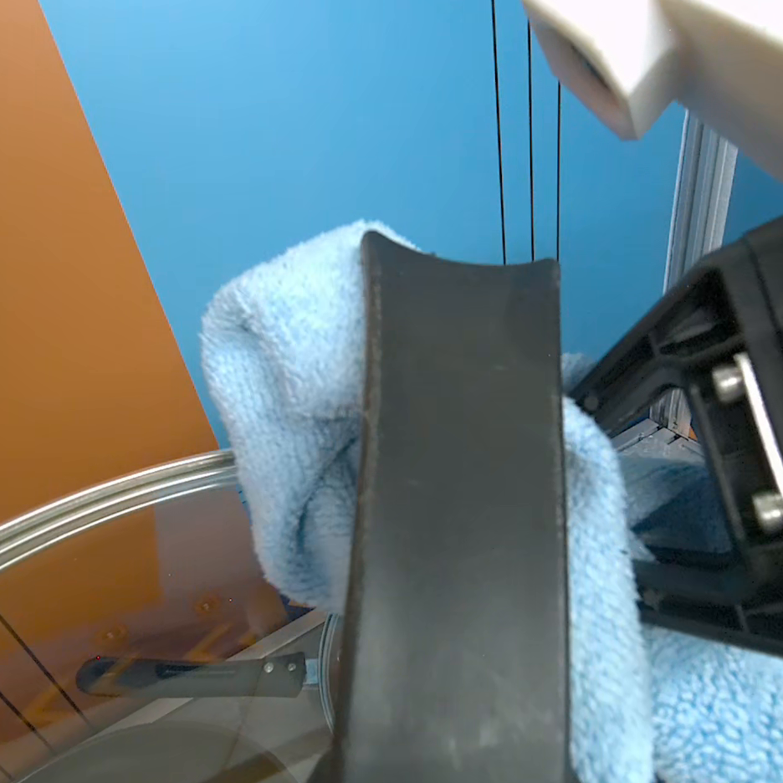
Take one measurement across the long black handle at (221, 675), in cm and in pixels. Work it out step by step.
Physical size ≈ 16.9 cm
Edges: (76, 679), (305, 674)
Size in the image = sqrt((305 - 76)^2 + (679 - 674)^2) = 229 px
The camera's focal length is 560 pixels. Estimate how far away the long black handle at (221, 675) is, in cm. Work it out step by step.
Distance from the camera = focal length * physical size / size in the image = 560 * 16.9 / 229 = 41.3 cm
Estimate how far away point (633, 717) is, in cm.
9.7
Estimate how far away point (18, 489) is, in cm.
42.3
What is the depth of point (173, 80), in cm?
37.1
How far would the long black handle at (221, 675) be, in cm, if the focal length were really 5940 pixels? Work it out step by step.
Distance from the camera = focal length * physical size / size in the image = 5940 * 16.9 / 229 = 438.4 cm
